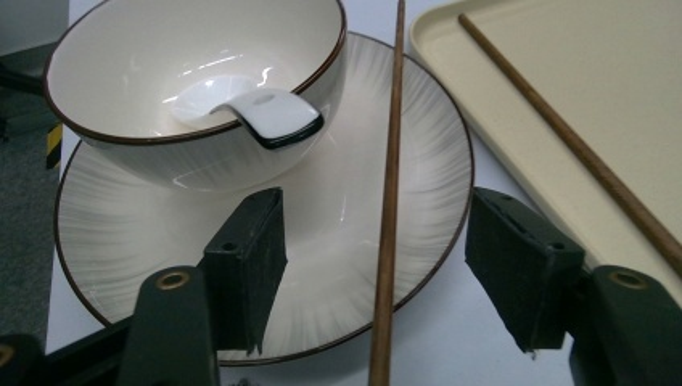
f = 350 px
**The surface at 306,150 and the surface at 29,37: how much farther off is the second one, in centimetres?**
96.4

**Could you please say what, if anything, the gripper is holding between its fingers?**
The gripper does not appear to be holding anything, as its fingers are open.

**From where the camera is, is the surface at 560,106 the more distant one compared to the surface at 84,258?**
yes

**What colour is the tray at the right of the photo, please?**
Cream or beige

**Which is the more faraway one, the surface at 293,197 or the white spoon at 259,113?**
surface at 293,197

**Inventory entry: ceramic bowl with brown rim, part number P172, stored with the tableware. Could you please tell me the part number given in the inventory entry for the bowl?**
The part number given for the bowl is P172.

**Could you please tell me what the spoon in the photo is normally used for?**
Eating soup or other food

